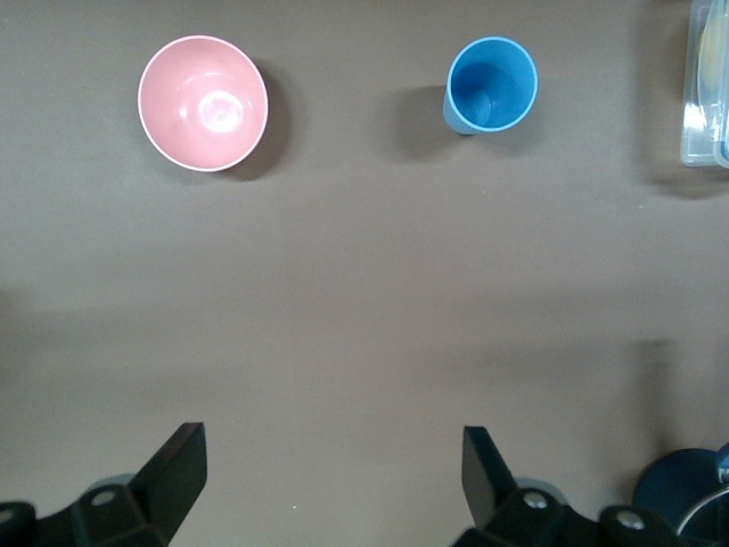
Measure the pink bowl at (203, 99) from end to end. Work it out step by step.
Actual size: about 13.5 cm
Endpoints: (158, 149), (248, 58)
Apparent size = sqrt((248 - 158)^2 + (149 - 58)^2) = 128 px
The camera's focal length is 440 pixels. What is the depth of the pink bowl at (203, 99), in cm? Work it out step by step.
Depth = focal length * actual size / apparent size = 440 * 13.5 / 128 = 46.4 cm
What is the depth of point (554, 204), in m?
0.52
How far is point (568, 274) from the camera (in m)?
0.54
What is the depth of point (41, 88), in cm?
50.3
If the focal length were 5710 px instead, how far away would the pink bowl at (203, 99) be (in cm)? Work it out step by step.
Depth = focal length * actual size / apparent size = 5710 * 13.5 / 128 = 602.2 cm
